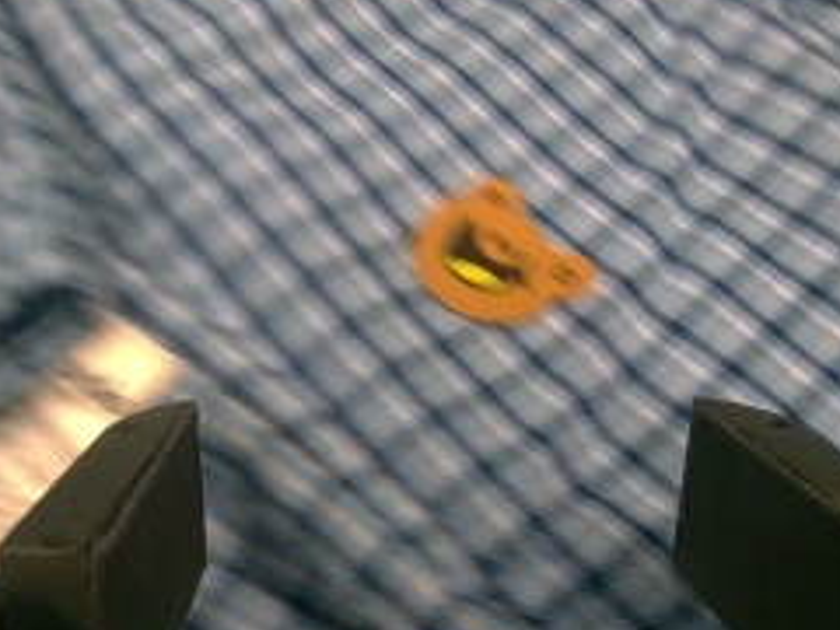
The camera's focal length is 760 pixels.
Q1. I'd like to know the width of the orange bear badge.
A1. about 2.8 centimetres

